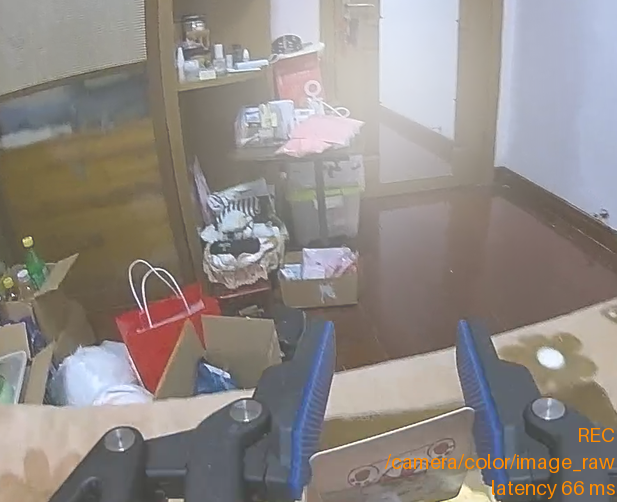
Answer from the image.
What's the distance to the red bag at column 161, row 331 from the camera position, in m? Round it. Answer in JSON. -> {"result_m": 0.8}
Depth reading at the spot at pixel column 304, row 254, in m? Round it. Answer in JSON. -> {"result_m": 1.4}
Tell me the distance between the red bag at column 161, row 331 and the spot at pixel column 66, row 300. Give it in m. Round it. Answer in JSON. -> {"result_m": 0.5}
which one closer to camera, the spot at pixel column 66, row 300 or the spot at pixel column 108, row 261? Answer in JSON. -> {"result": "spot at pixel column 66, row 300"}
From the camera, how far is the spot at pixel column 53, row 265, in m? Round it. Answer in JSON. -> {"result_m": 1.0}
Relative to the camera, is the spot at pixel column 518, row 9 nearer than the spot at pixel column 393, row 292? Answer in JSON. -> {"result": false}
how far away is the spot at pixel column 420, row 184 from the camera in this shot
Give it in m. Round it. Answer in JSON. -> {"result_m": 2.1}
